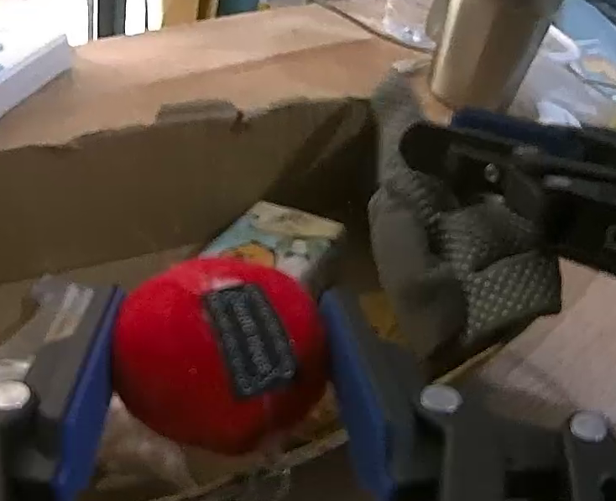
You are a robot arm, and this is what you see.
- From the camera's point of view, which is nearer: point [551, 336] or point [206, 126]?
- Point [206, 126].
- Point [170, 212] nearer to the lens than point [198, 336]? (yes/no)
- No.
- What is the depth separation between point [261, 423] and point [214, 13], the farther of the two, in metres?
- Approx. 0.859 m.
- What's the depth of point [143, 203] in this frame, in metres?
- Approx. 0.205 m.
